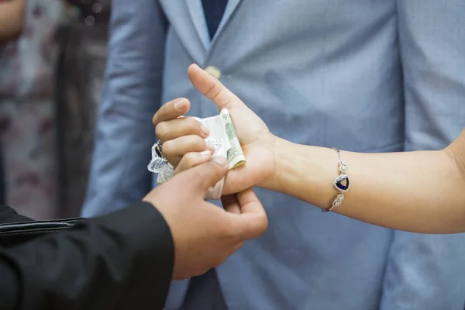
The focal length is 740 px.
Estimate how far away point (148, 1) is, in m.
0.851
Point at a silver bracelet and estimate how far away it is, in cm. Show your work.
Location: (339, 182)
Opposite edges: (332, 210), (340, 151)
Span in pixels = √((340 - 332)² + (210 - 151)²) = 60 px
True span ≈ 5.8 cm
Depth = focal length · true span / span in pixels = 740 · 5.8 / 60 = 71.5 cm
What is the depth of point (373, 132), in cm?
77.2
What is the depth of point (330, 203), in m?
0.730
